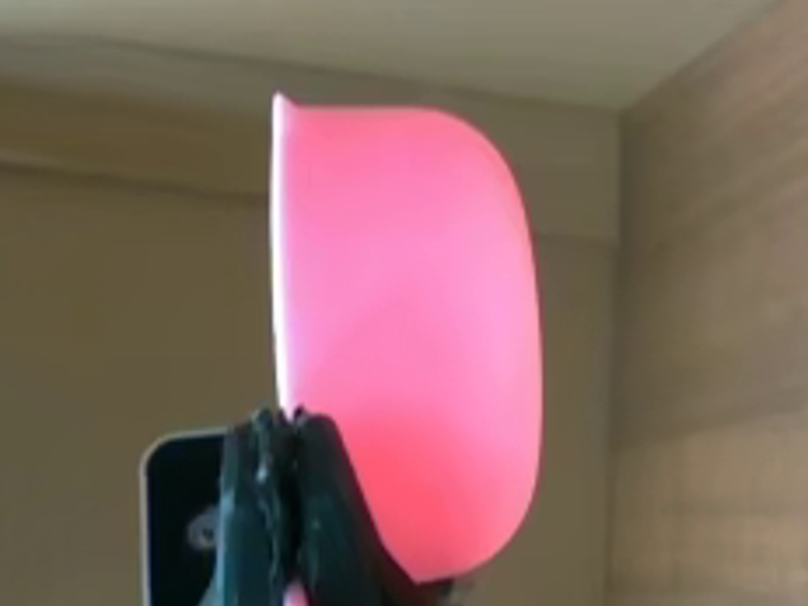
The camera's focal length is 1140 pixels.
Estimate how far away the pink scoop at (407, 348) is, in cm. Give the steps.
Physical size ~ 6.1 cm
Edge pixels: (407, 110), (407, 569)
Size in pixels = 569 - 110 = 459 px
Distance = focal length * physical size / size in pixels = 1140 * 6.1 / 459 = 15.2 cm
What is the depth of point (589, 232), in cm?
91.7
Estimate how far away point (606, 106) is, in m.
0.912
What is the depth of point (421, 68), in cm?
85.6
